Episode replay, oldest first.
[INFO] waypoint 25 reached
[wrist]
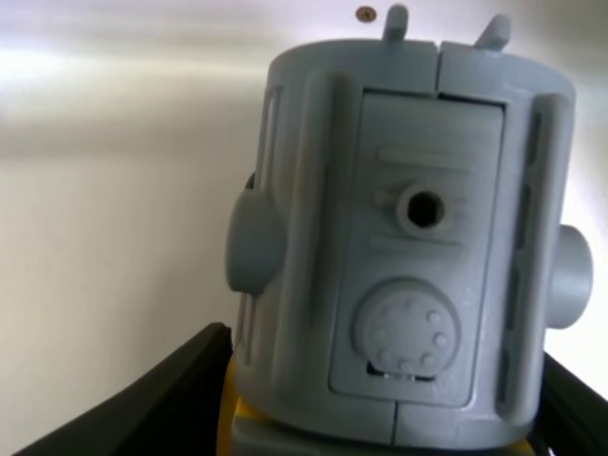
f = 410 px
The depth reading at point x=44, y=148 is 133 millimetres.
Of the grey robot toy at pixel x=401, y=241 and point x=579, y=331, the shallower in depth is the grey robot toy at pixel x=401, y=241.
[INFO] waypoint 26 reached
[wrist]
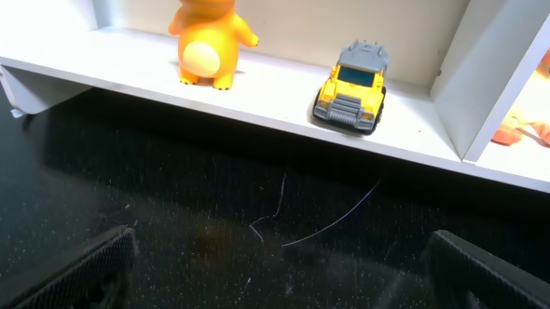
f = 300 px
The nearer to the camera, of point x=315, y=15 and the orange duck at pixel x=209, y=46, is the orange duck at pixel x=209, y=46.
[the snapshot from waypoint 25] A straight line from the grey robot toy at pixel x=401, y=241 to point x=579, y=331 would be 92 millimetres long.
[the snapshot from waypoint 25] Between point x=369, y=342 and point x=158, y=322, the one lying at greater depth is point x=158, y=322.
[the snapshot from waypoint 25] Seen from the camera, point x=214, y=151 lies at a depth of 131 millimetres.
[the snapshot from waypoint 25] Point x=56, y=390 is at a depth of 112 millimetres.
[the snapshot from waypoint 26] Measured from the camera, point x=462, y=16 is 375 millimetres away.
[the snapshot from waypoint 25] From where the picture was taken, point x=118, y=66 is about 141 millimetres away.
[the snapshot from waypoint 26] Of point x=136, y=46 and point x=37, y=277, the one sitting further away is point x=136, y=46.
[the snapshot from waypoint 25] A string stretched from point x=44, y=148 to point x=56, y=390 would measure 72 millimetres.
